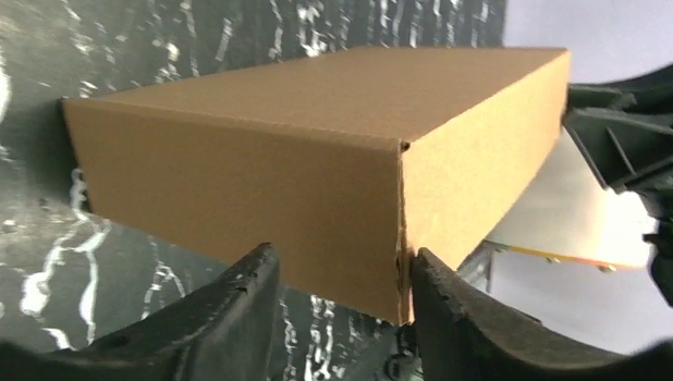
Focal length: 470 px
### What's the camera depth reading for the point at [364, 12]? Tell me briefly.
43.1cm from the camera.

### Which one is less deep in the scene, the point at [531, 33] or the point at [558, 380]? Answer in a sentence.
Pretty sure it's the point at [558, 380].

### Does the point at [341, 296] or the point at [509, 348] sit farther from the camera? Tell me briefly.
The point at [341, 296], I'd say.

